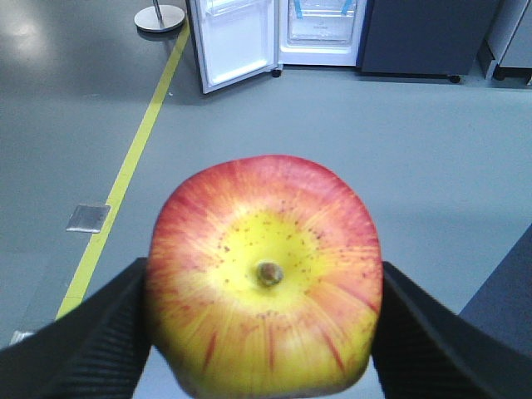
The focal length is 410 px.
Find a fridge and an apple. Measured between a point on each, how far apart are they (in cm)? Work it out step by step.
Fridge: pixel (244, 39), depth ≈ 170.7 cm
Apple: pixel (264, 268), depth ≈ 10.4 cm
Offset in the image plane ≈ 63.9 cm
Depth offset = 170.7 - 10.4 = 160.3 cm
Distance = sqrt(offset in the image plane^2 + depth offset^2) = sqrt(63.9^2 + 160.3^2) = 172.6 cm
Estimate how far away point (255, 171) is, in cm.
11.9
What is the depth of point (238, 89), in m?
1.89
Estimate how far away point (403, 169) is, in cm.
153.5
